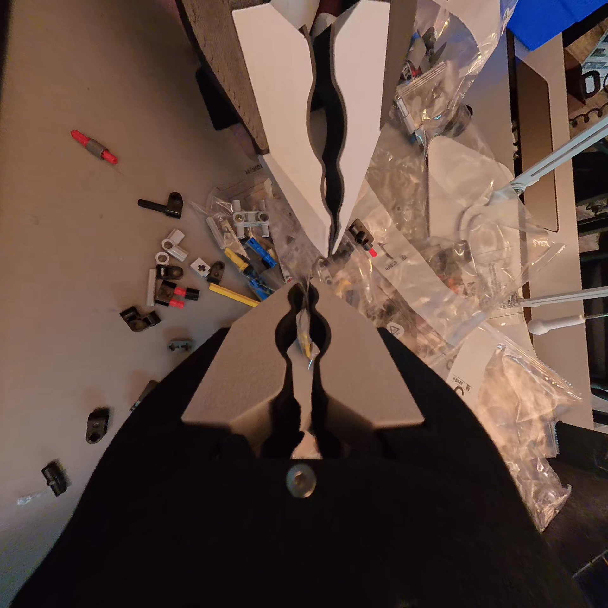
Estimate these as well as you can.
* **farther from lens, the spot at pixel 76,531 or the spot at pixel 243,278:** the spot at pixel 243,278
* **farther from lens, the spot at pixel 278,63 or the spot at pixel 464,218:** the spot at pixel 464,218
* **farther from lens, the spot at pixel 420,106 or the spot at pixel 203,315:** the spot at pixel 420,106
